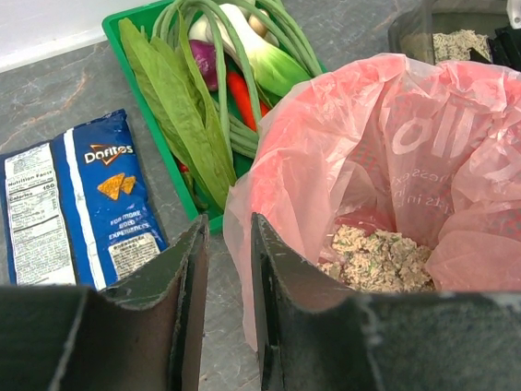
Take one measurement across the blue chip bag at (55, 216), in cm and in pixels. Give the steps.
Actual span ~ 16.9 cm
Endpoints: (5, 232), (146, 188)
Apparent span = sqrt((146 - 5)**2 + (232 - 188)**2) = 148 px
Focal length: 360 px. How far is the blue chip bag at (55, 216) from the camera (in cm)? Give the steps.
Distance from the camera = focal length * actual span / apparent span = 360 * 16.9 / 148 = 41.1 cm
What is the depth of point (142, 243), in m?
0.397
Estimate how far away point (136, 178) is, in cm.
43.4
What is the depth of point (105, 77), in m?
0.554
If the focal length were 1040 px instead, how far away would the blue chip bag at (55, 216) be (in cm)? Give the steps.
Distance from the camera = focal length * actual span / apparent span = 1040 * 16.9 / 148 = 118.8 cm
